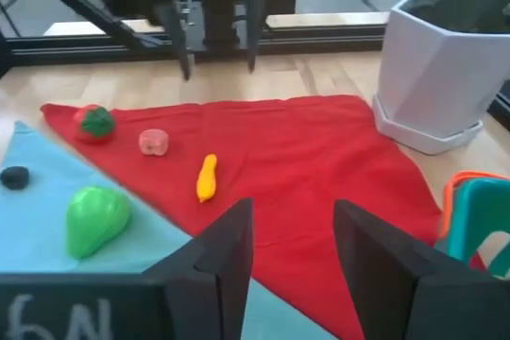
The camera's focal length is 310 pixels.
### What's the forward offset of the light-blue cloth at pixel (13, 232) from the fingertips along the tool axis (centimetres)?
14.4

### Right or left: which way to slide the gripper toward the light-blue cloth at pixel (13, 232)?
left

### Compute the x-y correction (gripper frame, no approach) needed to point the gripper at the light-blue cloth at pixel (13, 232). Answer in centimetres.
left by 23.9; down by 9.8

